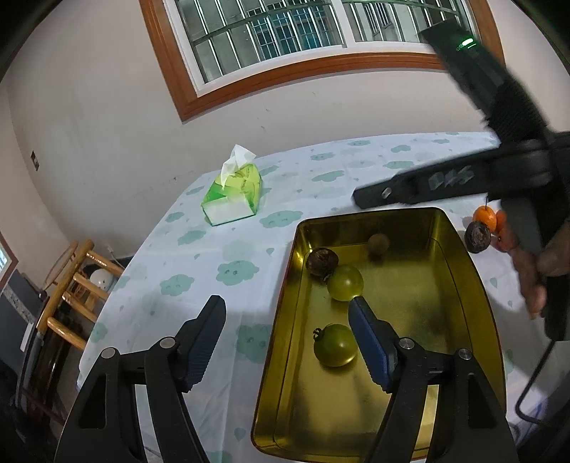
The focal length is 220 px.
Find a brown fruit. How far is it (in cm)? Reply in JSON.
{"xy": [378, 243], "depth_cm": 23.4}
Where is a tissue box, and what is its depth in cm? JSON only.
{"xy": [233, 199], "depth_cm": 37.3}
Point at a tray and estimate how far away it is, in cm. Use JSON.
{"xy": [460, 249], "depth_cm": 16.4}
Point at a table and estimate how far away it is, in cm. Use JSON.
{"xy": [200, 271], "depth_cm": 31.7}
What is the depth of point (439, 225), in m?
0.210
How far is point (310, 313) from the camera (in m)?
0.215
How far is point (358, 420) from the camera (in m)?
0.123
